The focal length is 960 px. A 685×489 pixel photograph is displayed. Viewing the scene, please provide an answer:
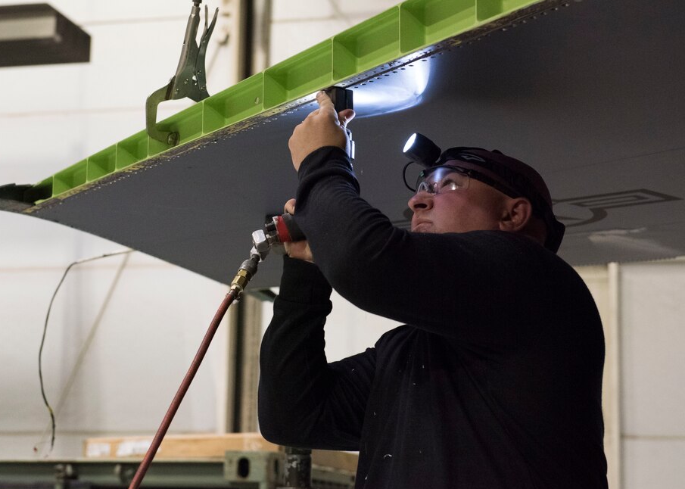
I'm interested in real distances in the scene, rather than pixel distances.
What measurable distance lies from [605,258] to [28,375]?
5308 mm

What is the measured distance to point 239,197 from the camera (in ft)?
10.8

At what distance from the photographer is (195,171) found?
3.04 metres

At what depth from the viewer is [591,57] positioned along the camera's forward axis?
215 cm

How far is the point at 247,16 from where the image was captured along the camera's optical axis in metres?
7.86

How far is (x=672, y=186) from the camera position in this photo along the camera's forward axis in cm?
309

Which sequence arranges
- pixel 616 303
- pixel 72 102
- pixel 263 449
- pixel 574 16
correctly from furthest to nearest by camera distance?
pixel 72 102
pixel 616 303
pixel 263 449
pixel 574 16

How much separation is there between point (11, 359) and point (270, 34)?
3392 millimetres

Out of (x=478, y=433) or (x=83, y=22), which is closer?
(x=478, y=433)

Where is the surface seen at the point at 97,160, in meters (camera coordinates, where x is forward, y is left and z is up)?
(3.16, 0.81, 0.27)

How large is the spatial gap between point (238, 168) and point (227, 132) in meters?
0.30

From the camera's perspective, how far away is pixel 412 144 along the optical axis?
2.55 meters

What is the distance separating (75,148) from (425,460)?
655 centimetres

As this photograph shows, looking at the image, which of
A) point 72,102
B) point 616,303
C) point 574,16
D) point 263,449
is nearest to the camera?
point 574,16

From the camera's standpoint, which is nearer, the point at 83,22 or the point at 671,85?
the point at 671,85

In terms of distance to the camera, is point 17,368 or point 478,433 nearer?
point 478,433

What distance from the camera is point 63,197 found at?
3297 millimetres

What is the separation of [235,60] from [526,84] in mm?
5610

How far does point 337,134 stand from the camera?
2196 millimetres

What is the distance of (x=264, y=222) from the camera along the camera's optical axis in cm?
356

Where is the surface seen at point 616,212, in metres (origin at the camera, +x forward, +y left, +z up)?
(3.40, -0.97, 0.11)

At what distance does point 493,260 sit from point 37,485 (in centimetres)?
306

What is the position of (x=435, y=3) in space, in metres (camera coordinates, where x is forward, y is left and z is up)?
(2.15, -0.21, 0.54)
